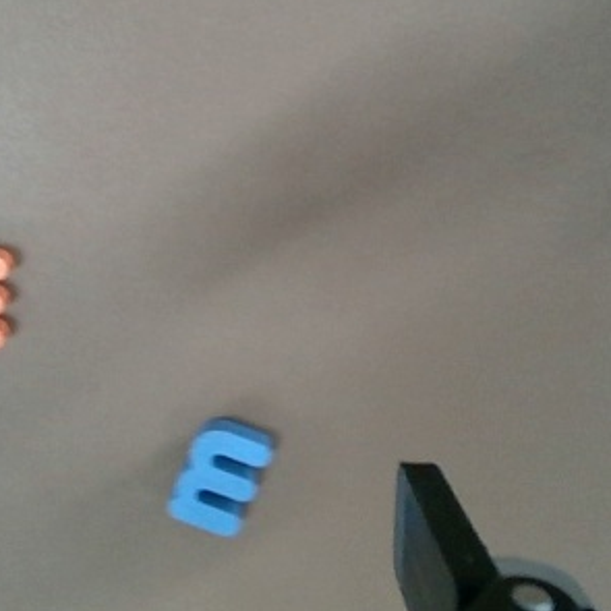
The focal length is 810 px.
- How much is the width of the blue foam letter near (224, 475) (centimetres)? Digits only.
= 2.5
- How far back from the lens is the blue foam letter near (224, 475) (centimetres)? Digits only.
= 25.8
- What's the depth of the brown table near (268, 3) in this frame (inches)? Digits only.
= 9.0
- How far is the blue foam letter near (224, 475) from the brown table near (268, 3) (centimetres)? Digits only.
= 14.8
